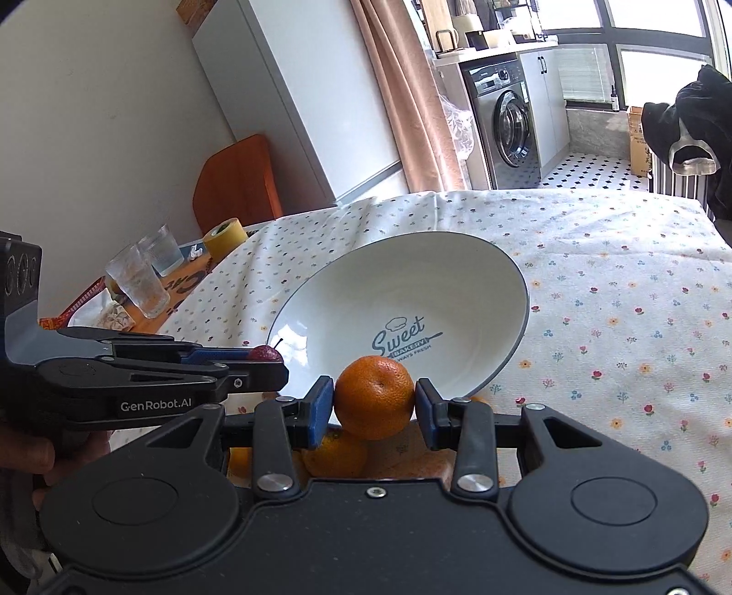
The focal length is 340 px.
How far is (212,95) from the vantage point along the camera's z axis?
110.3 cm

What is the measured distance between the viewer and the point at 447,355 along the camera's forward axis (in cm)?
24.1

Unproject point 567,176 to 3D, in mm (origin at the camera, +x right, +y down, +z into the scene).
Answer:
(1251, -816, 1863)

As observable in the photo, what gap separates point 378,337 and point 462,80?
4.718 ft

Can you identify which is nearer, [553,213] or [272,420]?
[272,420]

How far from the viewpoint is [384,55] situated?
948mm

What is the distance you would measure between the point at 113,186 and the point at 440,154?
1.276 meters

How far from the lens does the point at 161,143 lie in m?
1.044

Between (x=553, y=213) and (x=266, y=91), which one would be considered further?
(x=266, y=91)

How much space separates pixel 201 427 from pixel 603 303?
10.75 inches

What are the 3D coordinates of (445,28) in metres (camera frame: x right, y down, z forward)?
(0.333, -1.302, 1.212)

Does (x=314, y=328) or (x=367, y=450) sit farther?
(x=314, y=328)

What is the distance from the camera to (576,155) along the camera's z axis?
207.8 cm

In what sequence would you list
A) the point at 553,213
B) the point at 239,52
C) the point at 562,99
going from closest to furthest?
the point at 553,213 → the point at 239,52 → the point at 562,99

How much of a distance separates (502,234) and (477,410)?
0.966ft

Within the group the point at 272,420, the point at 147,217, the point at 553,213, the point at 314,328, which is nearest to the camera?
the point at 272,420

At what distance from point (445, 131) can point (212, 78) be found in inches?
37.69

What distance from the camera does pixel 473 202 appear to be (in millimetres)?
417

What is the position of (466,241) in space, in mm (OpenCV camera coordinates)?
(80, -53, 290)

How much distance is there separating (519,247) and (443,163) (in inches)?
40.30

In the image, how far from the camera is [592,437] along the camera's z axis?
0.215 ft

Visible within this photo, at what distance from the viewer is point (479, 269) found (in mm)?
273

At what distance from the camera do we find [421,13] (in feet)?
3.723
